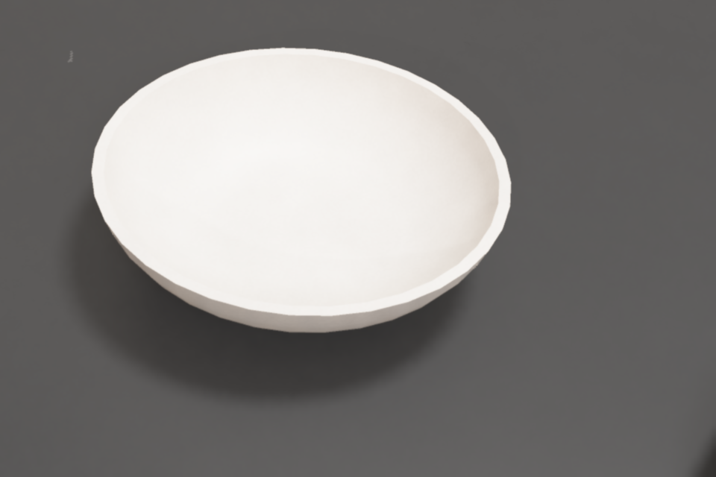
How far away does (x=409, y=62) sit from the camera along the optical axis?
1.379 feet

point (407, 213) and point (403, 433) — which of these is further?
point (407, 213)

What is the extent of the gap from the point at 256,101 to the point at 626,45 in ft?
0.470

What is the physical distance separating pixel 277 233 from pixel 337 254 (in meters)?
0.018

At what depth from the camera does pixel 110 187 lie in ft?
1.067

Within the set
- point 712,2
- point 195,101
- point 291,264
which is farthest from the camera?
point 712,2

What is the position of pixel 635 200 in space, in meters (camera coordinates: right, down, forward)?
(0.083, -0.011, 0.377)

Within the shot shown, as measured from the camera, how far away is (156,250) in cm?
32.8

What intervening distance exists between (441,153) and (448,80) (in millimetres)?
62

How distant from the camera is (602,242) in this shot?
361 mm

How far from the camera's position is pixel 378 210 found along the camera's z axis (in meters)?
0.357

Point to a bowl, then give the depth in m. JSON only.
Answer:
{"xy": [300, 188], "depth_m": 0.362}

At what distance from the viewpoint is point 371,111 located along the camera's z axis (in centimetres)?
37.2

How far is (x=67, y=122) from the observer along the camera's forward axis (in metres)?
0.382

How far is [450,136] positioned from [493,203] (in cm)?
3.4

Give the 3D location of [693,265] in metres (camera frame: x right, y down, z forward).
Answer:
(0.095, 0.008, 0.357)

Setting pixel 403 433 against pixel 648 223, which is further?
pixel 648 223

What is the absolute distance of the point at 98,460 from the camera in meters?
0.290
